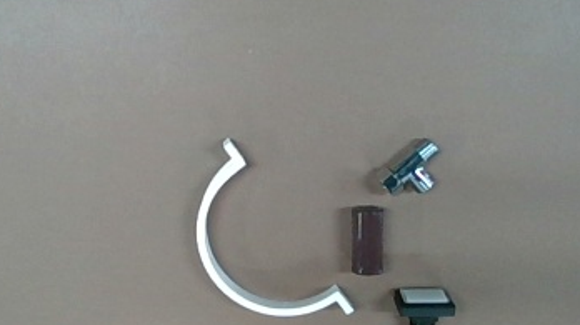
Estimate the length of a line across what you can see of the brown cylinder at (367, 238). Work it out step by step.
Real size: about 6.3 cm
Edges: (367, 205), (367, 274)
Size in the image = 274 - 205 = 69 px
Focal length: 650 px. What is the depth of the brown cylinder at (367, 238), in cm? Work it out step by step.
Distance from the camera = focal length * real size / size in the image = 650 * 6.3 / 69 = 59.3 cm
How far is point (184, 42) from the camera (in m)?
0.595
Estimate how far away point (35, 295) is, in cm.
64.6
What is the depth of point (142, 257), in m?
0.633
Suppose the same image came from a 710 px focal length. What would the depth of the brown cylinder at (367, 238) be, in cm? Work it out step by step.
Distance from the camera = focal length * real size / size in the image = 710 * 6.3 / 69 = 64.8 cm
